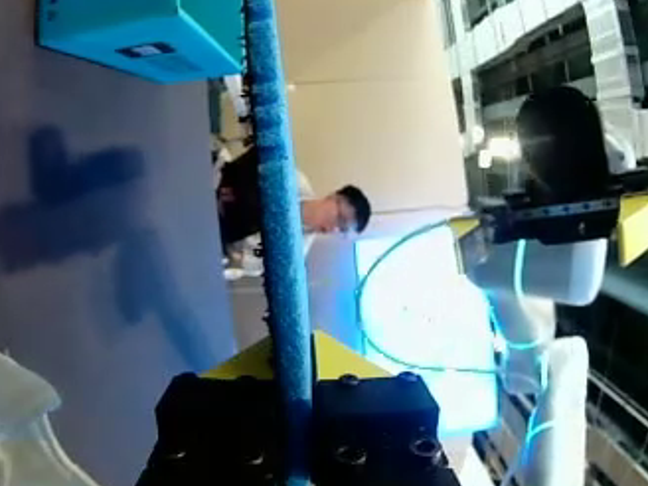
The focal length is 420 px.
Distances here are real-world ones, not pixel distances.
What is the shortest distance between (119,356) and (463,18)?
23.999ft

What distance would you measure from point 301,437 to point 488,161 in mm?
7134

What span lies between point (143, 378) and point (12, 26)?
439mm

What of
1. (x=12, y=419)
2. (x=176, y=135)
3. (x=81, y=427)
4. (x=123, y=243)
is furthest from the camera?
(x=176, y=135)

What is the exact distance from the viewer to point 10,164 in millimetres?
257

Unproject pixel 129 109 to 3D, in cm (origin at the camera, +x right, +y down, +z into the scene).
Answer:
(-25.4, -16.7, 48.2)

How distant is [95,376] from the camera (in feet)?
1.242

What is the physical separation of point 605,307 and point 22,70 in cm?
640.2

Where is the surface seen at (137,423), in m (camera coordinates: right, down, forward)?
(-0.229, 0.239, 0.460)

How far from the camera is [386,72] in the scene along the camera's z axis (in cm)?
233.5

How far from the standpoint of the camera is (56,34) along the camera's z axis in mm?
268

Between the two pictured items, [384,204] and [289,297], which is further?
[384,204]

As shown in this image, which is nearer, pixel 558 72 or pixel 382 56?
pixel 382 56

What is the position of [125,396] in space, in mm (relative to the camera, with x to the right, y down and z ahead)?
(-232, 193, 441)

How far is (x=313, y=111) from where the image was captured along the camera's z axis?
2327 millimetres

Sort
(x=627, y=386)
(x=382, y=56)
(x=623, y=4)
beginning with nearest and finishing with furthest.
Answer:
(x=382, y=56) < (x=623, y=4) < (x=627, y=386)

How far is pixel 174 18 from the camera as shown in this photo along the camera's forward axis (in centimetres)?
27.9

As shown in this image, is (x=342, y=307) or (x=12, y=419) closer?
(x=12, y=419)

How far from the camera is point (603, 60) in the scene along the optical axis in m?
3.585

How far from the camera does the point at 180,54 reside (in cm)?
41.6

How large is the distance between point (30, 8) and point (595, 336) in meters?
6.525

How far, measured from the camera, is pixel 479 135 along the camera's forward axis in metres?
6.535

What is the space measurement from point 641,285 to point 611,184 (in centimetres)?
526.4
